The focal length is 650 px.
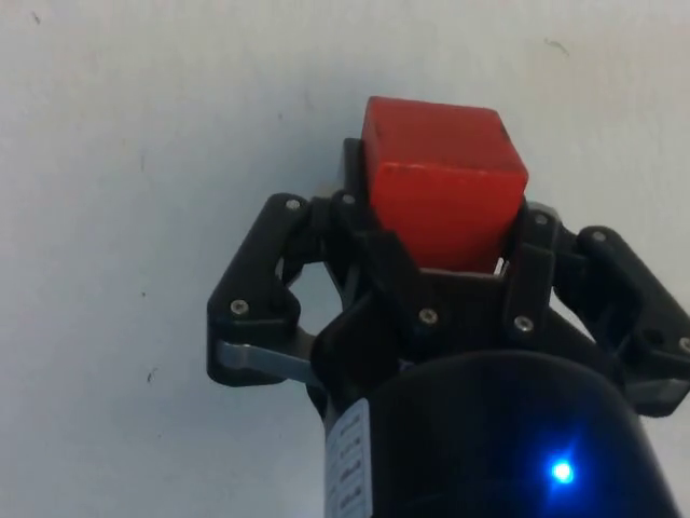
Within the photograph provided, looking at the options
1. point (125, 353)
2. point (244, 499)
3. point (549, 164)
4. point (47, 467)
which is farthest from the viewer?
point (244, 499)

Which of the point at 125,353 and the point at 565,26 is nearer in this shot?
the point at 565,26

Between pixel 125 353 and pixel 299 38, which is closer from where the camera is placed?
pixel 299 38

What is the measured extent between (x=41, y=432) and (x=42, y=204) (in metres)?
0.208

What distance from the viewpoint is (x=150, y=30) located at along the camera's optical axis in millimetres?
324

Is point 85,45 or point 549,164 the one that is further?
point 549,164

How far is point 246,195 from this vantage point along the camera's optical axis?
383 mm

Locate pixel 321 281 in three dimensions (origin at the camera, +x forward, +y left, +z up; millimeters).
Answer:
(423, 16, -7)

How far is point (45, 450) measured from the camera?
515mm

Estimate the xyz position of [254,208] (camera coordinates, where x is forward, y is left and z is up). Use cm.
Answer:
(38.8, 5.5, 3.7)

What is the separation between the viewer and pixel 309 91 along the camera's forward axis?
1.136 ft

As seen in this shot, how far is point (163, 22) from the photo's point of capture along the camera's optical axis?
0.322 meters

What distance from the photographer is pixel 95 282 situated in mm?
417

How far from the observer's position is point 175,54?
1.089 ft

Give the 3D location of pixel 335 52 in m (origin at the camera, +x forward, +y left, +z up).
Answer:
(0.334, 0.006, 0.111)

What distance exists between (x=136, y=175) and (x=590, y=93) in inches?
9.96

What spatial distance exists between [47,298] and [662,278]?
1.307 ft

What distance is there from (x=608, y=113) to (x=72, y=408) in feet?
1.351

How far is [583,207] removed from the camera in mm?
397

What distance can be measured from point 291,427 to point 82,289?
0.620 ft

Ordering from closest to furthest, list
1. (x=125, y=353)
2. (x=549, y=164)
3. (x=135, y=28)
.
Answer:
(x=135, y=28)
(x=549, y=164)
(x=125, y=353)

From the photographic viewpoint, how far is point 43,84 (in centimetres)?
33.9

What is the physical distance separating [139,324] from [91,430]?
11.9 centimetres
